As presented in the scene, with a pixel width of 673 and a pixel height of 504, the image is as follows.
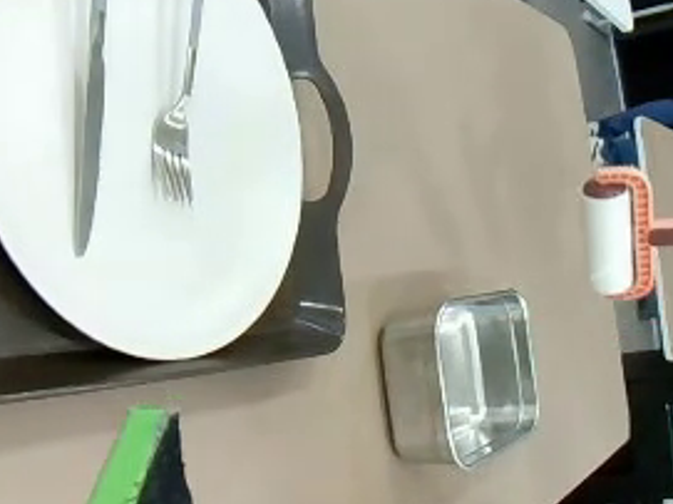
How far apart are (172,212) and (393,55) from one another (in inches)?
13.23

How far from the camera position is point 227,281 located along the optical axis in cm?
50.7

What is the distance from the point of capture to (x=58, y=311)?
39.6cm

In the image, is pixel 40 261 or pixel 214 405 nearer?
pixel 40 261

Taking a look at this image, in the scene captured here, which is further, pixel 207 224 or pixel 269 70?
pixel 269 70

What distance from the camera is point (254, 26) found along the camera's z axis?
21.62 inches

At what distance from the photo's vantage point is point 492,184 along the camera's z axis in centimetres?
90.2

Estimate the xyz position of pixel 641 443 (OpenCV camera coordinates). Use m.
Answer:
(0.748, 0.486, 2.120)

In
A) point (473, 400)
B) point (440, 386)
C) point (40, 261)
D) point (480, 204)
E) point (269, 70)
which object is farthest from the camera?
point (480, 204)

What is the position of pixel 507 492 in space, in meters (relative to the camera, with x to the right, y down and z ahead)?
(0.160, 0.233, 0.834)

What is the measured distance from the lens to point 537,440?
916 millimetres

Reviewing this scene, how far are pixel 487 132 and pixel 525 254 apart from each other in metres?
0.138

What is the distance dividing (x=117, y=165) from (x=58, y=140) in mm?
41

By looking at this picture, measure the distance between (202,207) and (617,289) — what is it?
1.399 ft

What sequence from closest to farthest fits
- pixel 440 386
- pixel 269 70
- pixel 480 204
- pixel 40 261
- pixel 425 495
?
pixel 40 261, pixel 269 70, pixel 440 386, pixel 425 495, pixel 480 204

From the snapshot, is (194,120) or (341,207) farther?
(341,207)

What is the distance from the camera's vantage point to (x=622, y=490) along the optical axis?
87.06 inches

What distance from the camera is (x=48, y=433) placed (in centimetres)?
41.0

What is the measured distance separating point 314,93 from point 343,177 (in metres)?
0.079

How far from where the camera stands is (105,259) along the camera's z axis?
438 mm

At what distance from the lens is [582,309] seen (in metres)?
1.096

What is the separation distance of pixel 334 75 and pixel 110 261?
28.5cm

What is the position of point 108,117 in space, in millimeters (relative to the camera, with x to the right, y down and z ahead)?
(-118, -67, 450)
